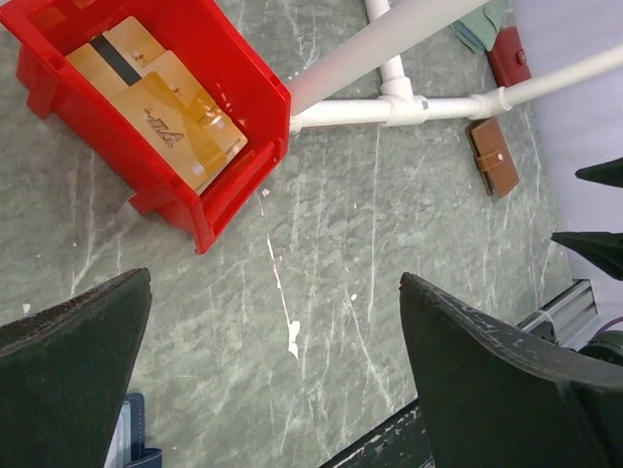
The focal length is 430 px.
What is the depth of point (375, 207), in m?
0.476
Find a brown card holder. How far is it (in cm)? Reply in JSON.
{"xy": [494, 161], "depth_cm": 59.6}
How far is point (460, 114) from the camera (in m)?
0.566
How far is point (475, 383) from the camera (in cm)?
8.9
